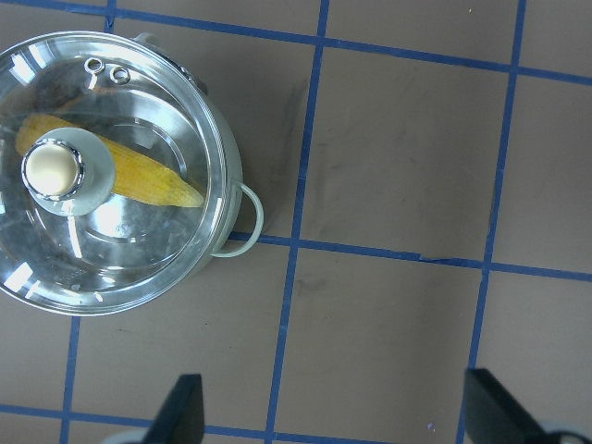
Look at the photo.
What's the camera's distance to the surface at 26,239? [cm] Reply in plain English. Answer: From where the picture was taken, the surface at 26,239 is about 39.7 cm away.
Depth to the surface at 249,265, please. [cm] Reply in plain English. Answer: Looking through the camera, the surface at 249,265 is about 51.2 cm away.
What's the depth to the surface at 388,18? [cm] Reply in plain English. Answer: In this image, the depth of the surface at 388,18 is roughly 50.4 cm.
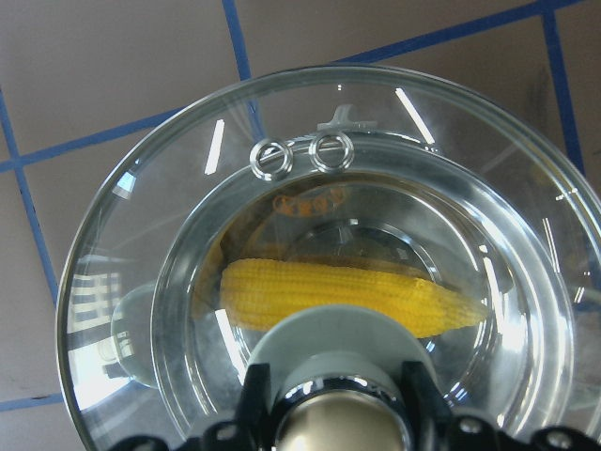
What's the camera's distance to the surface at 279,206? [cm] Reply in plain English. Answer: From where the picture was taken, the surface at 279,206 is about 23.2 cm away.
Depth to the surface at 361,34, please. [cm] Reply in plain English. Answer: Looking through the camera, the surface at 361,34 is about 35.7 cm away.
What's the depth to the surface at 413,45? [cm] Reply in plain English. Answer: In this image, the depth of the surface at 413,45 is roughly 35.2 cm.
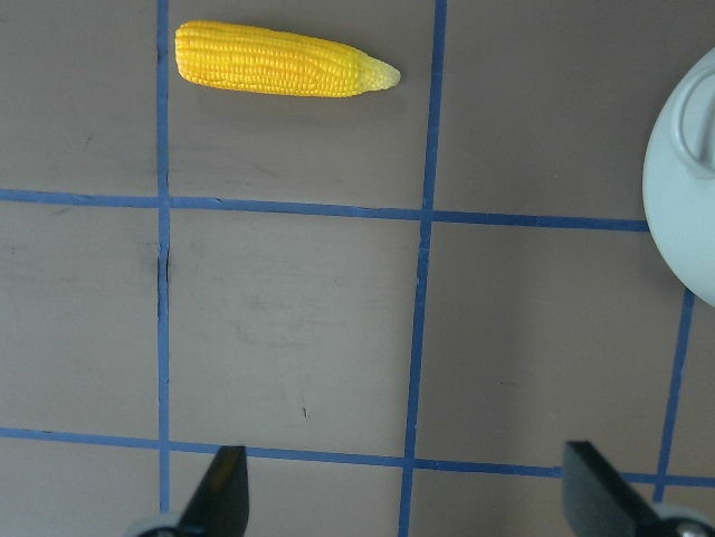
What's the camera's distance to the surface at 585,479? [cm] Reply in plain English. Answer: From where the picture was taken, the surface at 585,479 is about 13.0 cm away.
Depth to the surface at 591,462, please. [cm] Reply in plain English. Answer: Looking through the camera, the surface at 591,462 is about 13.0 cm away.
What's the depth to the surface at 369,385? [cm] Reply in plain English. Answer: In this image, the depth of the surface at 369,385 is roughly 49.1 cm.
